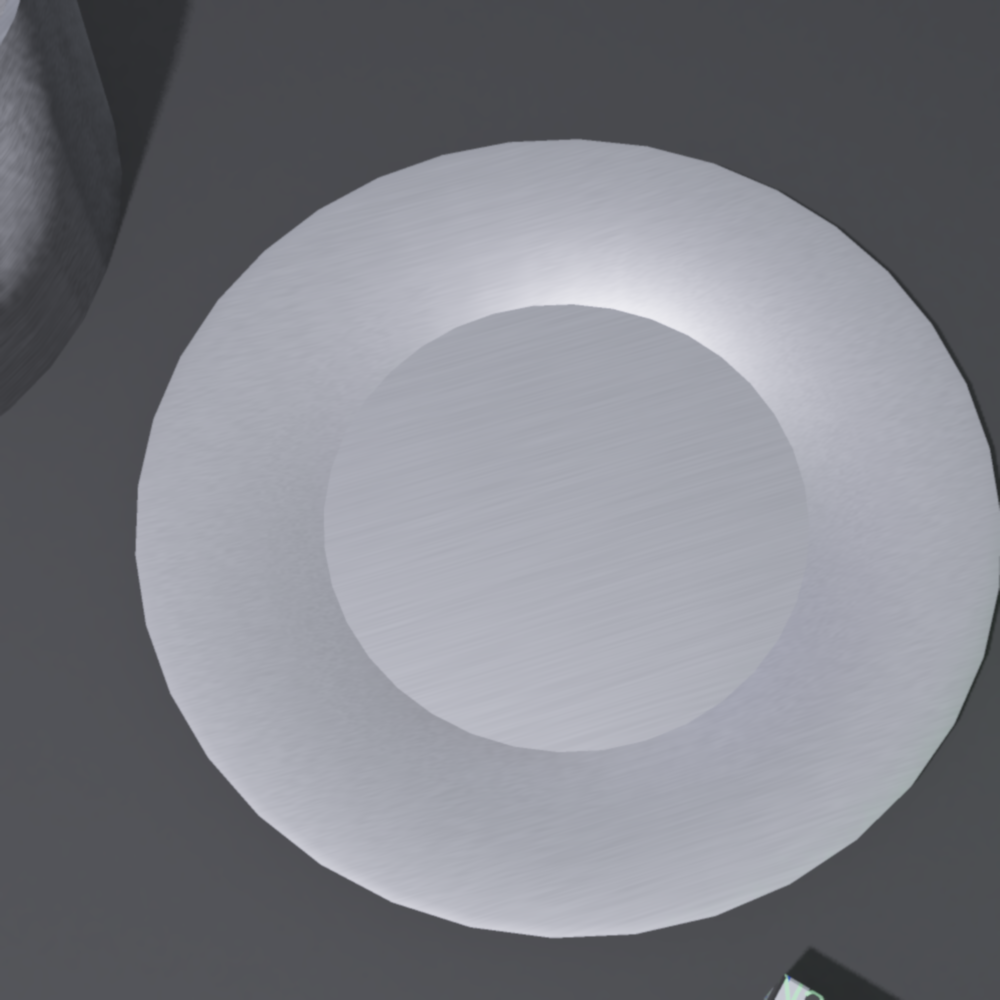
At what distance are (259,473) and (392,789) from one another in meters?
0.094

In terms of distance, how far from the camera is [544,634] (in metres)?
0.477

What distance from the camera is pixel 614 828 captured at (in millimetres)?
450

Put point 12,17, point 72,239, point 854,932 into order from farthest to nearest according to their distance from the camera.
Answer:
point 72,239
point 854,932
point 12,17

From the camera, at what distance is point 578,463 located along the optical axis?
49.7 centimetres

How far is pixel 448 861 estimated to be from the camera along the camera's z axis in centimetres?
44.5

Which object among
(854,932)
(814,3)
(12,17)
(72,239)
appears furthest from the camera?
(814,3)

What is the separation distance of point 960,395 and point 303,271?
0.183m

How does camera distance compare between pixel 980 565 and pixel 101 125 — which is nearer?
pixel 980 565

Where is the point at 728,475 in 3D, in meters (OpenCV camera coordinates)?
(0.062, -0.007, 0.495)

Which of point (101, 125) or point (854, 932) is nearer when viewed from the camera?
point (854, 932)

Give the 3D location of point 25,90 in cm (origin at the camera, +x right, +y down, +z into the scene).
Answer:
(-11.4, -9.8, 43.8)

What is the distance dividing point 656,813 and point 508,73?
9.14 inches

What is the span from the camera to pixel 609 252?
0.517 metres

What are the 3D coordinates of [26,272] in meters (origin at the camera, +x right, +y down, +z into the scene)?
(-0.123, -0.059, 0.476)

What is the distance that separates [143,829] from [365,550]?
0.092 m

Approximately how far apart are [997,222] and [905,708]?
156mm

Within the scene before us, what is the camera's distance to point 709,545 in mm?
487

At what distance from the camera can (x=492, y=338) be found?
0.512m

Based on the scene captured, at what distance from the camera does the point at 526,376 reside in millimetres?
507

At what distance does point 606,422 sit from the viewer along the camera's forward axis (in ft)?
1.645

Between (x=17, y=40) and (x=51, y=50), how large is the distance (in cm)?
2.5
